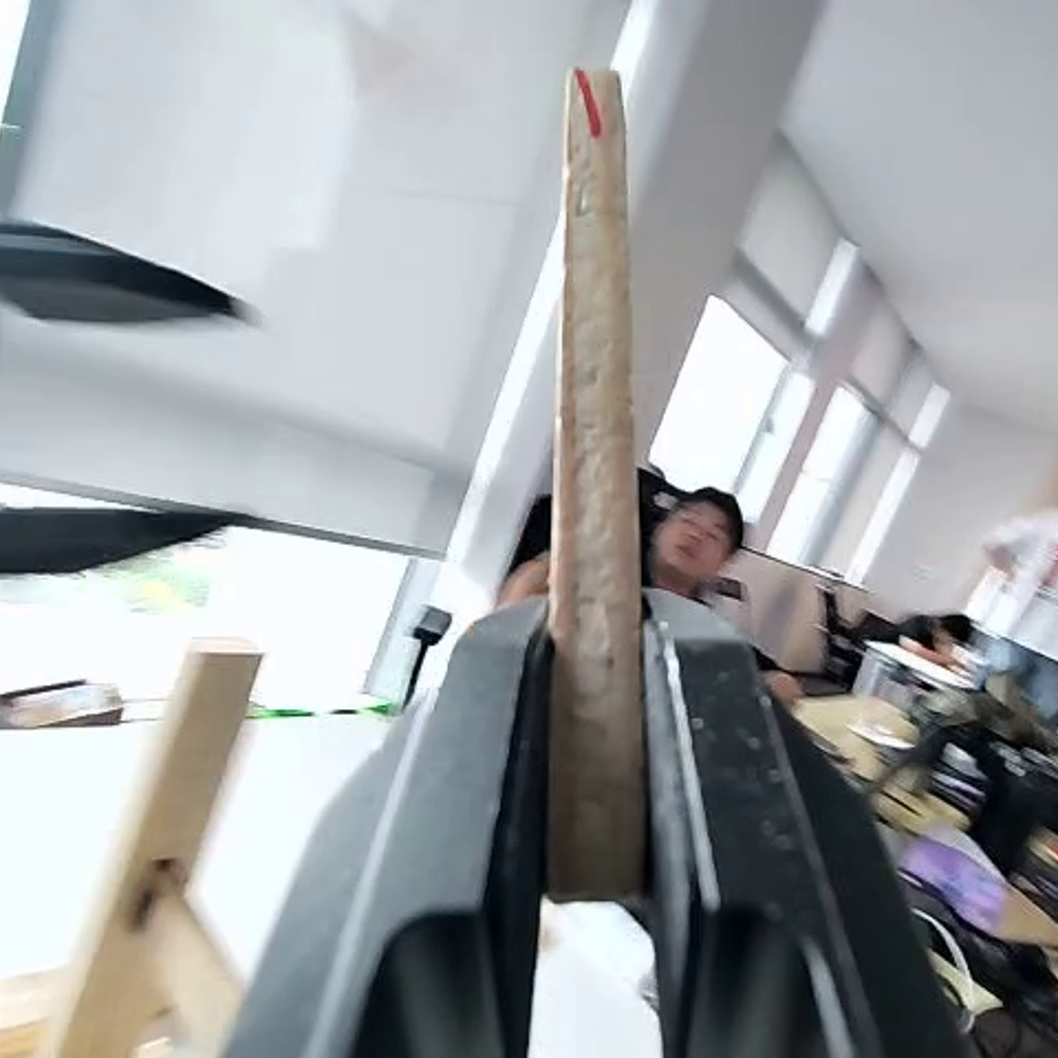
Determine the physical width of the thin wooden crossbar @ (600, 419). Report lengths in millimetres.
It's about 11mm across.
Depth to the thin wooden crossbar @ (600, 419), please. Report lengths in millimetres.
Estimated at 95mm.
